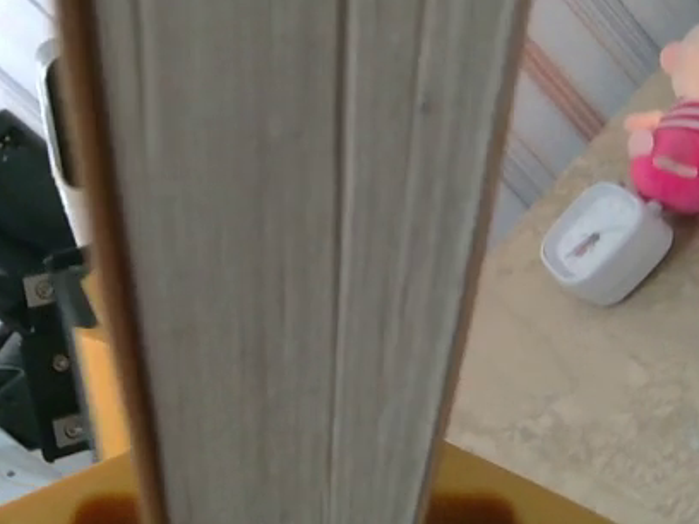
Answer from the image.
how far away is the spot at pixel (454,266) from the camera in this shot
I'd estimate 4.9 cm.
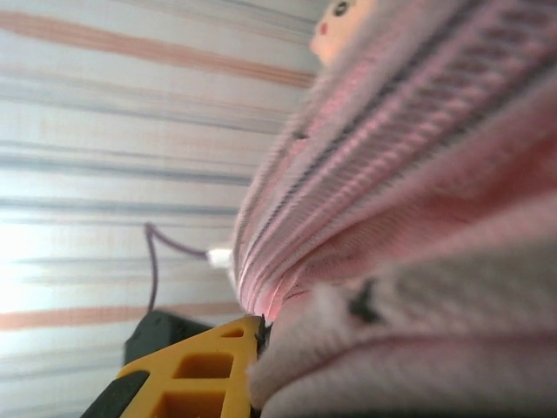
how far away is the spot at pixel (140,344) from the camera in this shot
I'd estimate 28.9 cm.
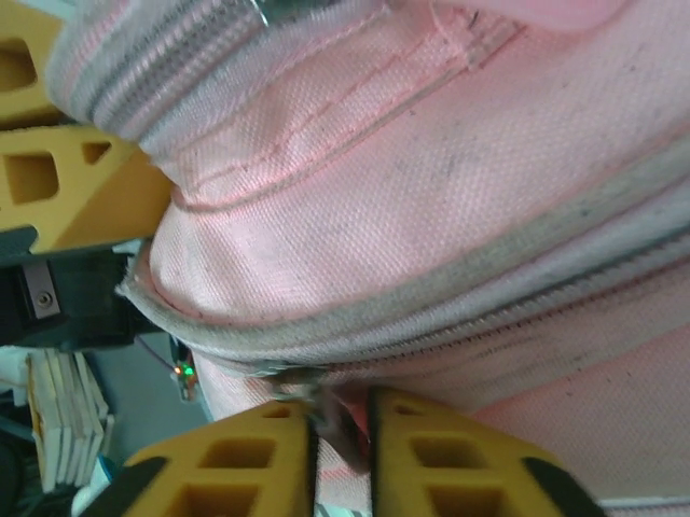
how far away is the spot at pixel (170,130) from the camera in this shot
I'd estimate 7.3 cm.
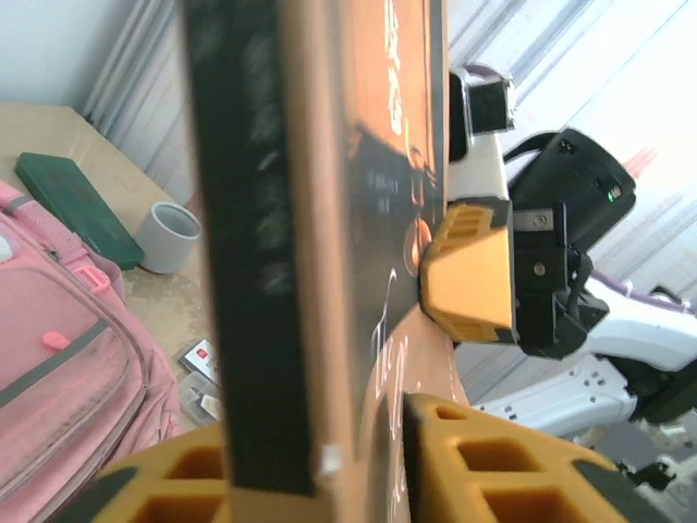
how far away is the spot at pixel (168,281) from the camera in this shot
I'd estimate 59.1 cm.
